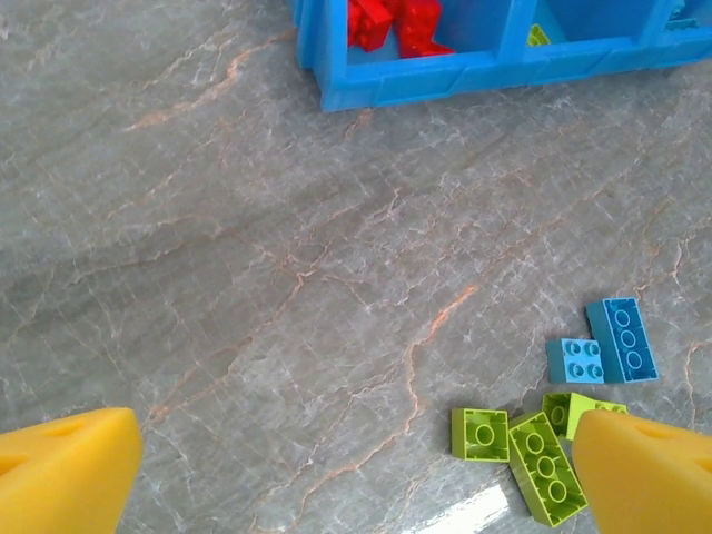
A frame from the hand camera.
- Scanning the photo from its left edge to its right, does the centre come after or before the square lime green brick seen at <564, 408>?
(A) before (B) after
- A
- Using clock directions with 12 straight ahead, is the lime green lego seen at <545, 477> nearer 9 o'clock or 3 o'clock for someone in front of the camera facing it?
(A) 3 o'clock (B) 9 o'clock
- B
